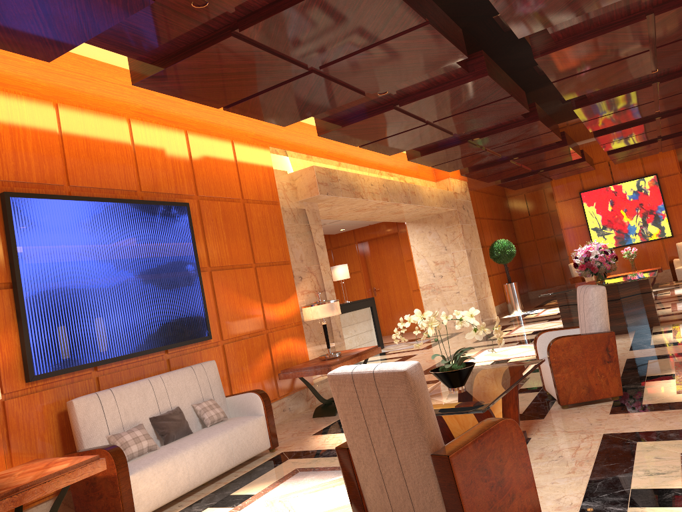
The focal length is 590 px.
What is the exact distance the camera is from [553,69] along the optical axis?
6.49 metres

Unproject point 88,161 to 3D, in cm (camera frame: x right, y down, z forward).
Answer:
(-228, -64, 533)

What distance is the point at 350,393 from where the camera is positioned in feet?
9.20

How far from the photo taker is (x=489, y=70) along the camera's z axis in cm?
635

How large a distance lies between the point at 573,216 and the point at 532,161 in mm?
5214

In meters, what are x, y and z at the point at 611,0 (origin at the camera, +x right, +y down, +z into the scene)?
(2.27, -1.94, 4.95)

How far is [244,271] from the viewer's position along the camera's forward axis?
6.89m

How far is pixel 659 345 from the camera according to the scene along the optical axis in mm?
7012

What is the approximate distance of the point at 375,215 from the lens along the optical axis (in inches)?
461

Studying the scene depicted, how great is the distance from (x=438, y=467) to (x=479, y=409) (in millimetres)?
1073

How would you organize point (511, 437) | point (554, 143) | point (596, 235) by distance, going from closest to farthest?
point (511, 437) → point (554, 143) → point (596, 235)

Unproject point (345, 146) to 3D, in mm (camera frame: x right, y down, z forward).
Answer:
(85, -1465, 10058)

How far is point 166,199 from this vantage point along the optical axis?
607cm

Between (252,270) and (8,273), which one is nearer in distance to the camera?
(8,273)

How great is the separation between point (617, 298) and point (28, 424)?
24.5 ft

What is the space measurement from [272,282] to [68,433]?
124 inches

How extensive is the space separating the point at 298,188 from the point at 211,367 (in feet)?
11.0

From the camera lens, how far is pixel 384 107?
6.84 metres

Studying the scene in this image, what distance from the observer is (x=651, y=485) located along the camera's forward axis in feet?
10.3

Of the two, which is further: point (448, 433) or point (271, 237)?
point (271, 237)

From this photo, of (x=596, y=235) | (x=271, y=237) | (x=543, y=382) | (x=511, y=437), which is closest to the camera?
(x=511, y=437)

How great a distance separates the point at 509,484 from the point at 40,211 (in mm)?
4012

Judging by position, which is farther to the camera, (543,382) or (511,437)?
(543,382)
